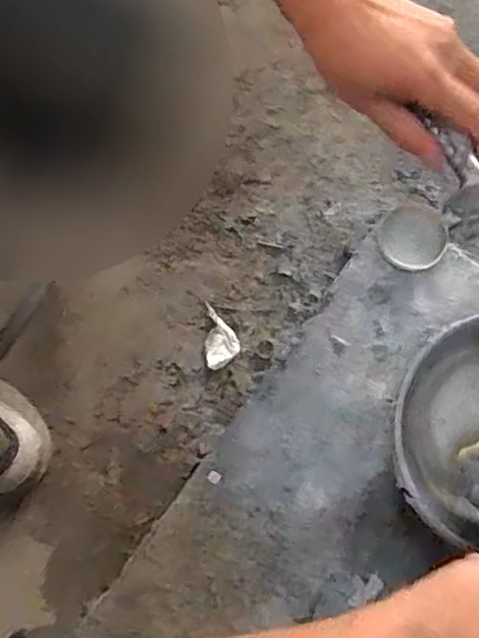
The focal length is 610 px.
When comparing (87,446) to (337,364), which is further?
(87,446)

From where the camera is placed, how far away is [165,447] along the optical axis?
58.0 centimetres

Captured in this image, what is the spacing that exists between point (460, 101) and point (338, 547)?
34.9 centimetres

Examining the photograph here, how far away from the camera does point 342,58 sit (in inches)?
13.38

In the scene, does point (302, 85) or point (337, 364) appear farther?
point (302, 85)

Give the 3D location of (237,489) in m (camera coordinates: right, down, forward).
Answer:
(0.001, 0.136, 0.506)

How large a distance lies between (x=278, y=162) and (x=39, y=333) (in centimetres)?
28.9

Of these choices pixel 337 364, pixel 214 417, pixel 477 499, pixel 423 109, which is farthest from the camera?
pixel 214 417

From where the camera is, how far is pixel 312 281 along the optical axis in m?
0.598

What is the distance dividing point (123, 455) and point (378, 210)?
33.9cm

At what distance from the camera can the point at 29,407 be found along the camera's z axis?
585mm

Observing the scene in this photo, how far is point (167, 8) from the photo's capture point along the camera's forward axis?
654 mm

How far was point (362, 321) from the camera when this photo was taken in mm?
517

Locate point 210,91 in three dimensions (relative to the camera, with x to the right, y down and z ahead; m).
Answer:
(-0.031, -0.251, 0.655)

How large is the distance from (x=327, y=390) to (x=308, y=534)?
0.114 meters

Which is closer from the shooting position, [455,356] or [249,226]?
[455,356]

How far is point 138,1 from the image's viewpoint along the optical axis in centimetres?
65.4

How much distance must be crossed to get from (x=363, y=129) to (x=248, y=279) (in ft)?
0.653

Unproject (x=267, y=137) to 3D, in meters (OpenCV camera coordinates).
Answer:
(0.030, -0.194, 0.633)

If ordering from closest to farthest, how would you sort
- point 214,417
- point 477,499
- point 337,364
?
point 477,499, point 337,364, point 214,417

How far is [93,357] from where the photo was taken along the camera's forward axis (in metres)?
0.600

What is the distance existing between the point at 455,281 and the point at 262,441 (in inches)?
8.45

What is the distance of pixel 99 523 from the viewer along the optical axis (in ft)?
1.888
